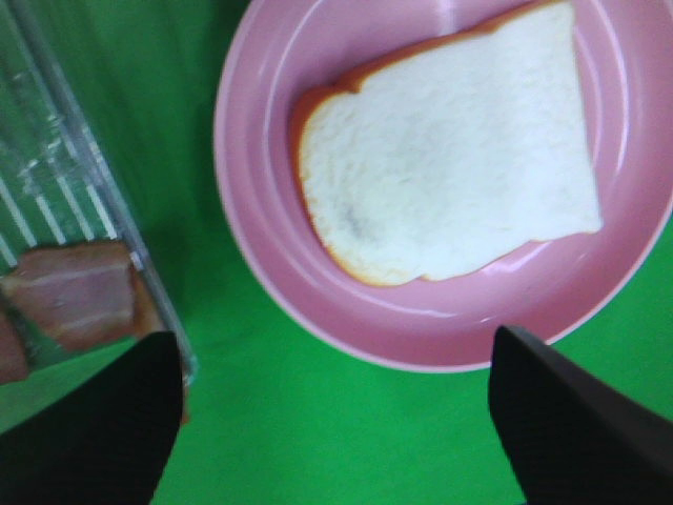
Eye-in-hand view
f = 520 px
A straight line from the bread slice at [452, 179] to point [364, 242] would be 5 cm long.
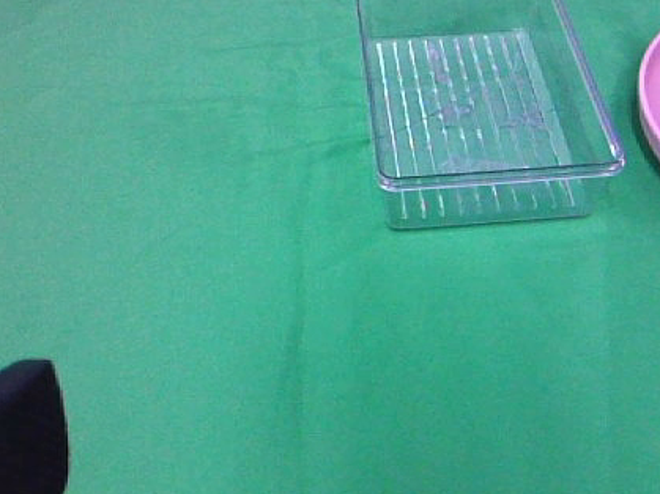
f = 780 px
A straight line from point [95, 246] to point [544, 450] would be 27 cm long.
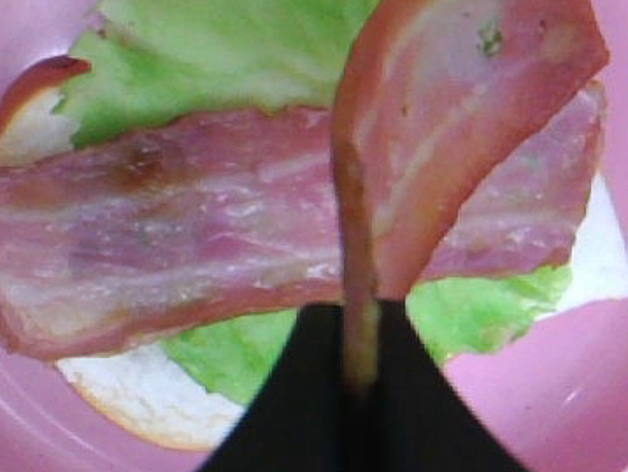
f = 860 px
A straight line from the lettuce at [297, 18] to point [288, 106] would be 2 cm long.
